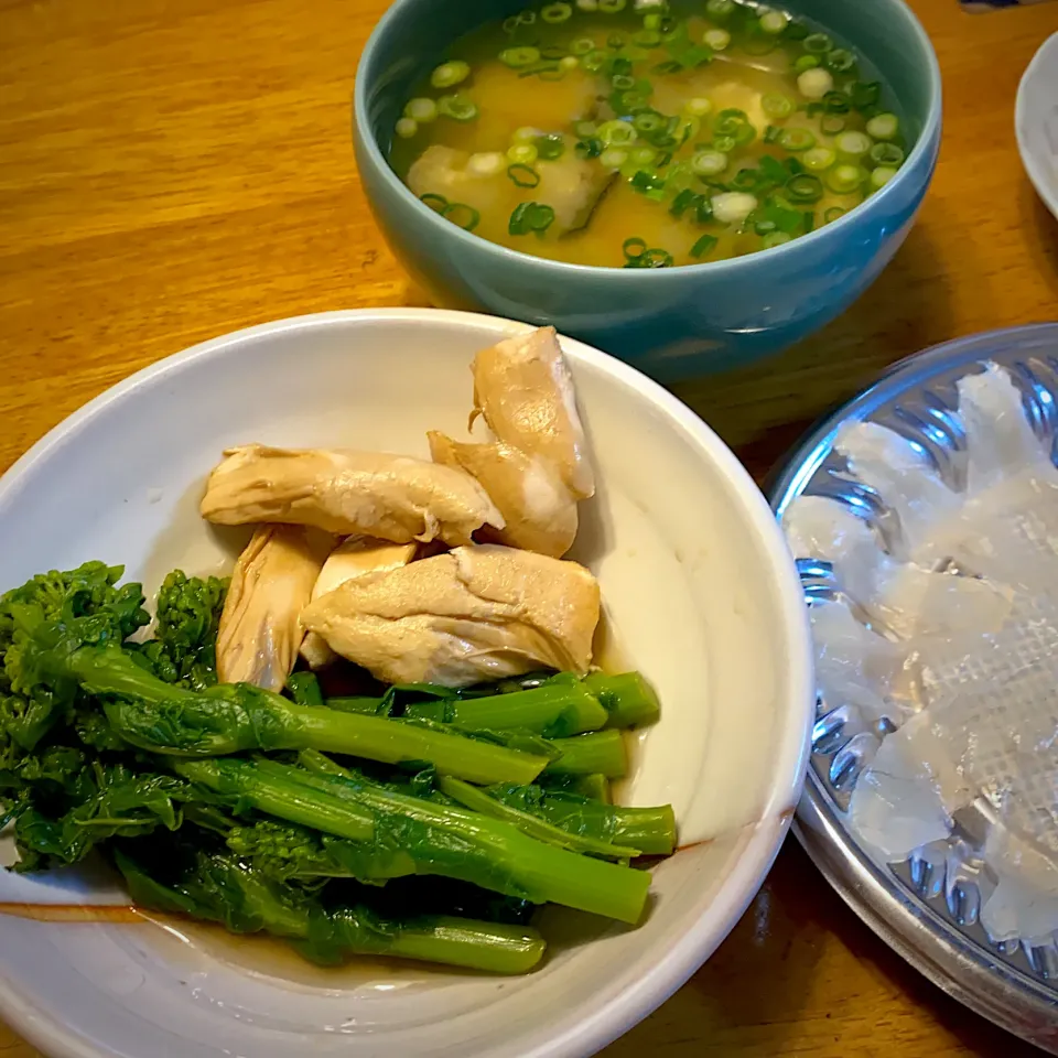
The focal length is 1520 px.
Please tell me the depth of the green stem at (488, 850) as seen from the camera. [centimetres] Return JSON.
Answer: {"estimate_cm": 29}
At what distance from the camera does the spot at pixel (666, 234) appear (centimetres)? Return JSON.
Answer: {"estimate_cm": 38}
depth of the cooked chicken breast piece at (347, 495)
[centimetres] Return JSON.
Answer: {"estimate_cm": 33}
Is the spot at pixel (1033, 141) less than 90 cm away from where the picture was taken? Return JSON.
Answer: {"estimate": true}
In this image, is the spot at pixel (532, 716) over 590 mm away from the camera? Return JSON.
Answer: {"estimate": false}
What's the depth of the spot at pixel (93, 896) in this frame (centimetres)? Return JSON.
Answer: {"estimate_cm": 30}
